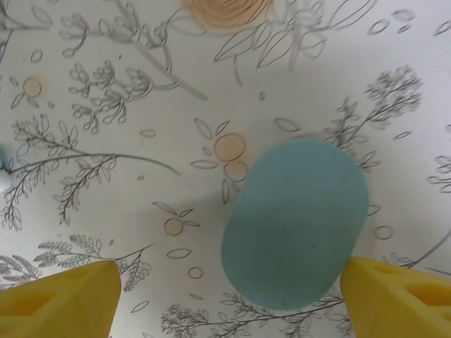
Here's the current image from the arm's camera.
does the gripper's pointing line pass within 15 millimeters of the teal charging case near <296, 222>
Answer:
No
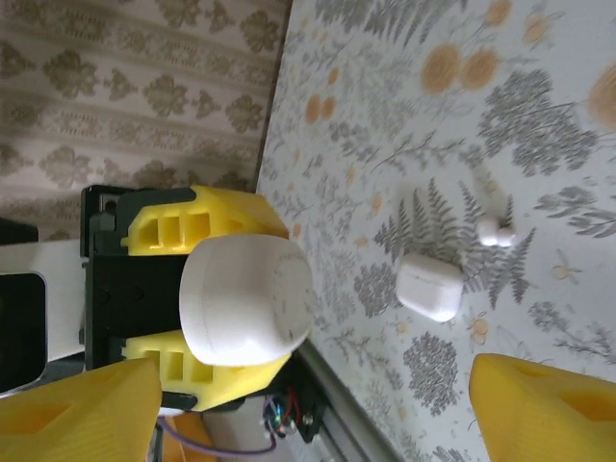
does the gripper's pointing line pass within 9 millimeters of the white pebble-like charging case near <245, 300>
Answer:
No
